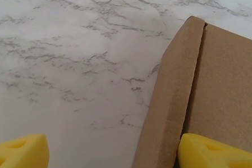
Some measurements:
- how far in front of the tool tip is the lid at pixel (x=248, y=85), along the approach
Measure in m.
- The lid at pixel (x=248, y=85) is 0.030 m ahead.
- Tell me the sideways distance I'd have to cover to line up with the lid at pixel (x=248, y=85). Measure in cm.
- My estimate is 7.0 cm to the right.
